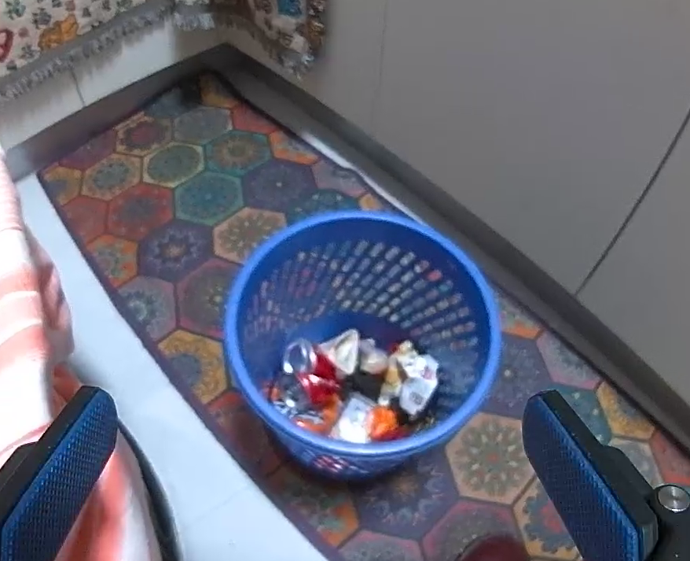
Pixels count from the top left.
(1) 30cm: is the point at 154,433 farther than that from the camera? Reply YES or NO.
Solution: YES
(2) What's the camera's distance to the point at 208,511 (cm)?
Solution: 51.3
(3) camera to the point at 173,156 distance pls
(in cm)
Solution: 86.5
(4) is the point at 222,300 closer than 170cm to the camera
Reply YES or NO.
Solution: YES
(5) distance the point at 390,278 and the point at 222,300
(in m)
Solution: 0.273
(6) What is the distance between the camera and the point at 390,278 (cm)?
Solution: 54.3
